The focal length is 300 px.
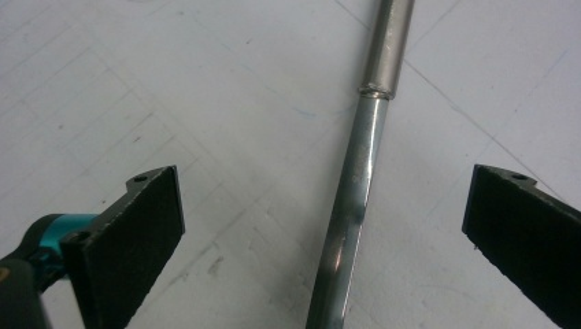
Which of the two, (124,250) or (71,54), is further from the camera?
(71,54)

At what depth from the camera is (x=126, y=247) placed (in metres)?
0.062

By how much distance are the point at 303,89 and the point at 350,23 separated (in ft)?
0.176

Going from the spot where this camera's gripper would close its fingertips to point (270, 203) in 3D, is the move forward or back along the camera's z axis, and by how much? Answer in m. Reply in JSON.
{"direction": "forward", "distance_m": 0.051}

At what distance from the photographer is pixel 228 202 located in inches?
6.39

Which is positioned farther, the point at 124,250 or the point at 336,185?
the point at 336,185

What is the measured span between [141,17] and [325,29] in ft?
0.371

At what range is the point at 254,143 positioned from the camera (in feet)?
0.554

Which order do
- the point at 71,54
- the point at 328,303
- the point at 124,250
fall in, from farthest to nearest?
1. the point at 71,54
2. the point at 328,303
3. the point at 124,250

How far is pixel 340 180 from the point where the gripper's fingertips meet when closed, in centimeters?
5.4

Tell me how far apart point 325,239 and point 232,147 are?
7.2cm

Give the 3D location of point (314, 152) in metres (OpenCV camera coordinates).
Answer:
(0.014, -0.006, 0.169)

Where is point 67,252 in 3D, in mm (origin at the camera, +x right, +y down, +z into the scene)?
(-38, 15, 51)

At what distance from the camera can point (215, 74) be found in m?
0.176

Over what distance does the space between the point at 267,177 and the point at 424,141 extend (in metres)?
0.093

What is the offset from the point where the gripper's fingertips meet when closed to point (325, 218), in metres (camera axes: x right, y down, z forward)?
(0.010, 0.023, 0.050)

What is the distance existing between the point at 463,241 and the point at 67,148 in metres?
0.225

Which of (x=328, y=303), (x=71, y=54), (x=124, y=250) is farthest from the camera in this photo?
(x=71, y=54)

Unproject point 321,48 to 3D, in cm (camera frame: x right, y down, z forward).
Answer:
(1.9, -7.0, 18.2)

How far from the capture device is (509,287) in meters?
0.159

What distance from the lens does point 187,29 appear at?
18.1cm

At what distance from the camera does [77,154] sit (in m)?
0.164

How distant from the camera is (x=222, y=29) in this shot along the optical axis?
0.182 metres

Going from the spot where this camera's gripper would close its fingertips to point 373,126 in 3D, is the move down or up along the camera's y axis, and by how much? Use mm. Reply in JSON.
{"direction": "up", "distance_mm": 27}

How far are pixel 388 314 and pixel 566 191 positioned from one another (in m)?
0.126

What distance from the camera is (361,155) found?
0.535 ft

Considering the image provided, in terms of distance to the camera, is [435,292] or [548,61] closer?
[435,292]
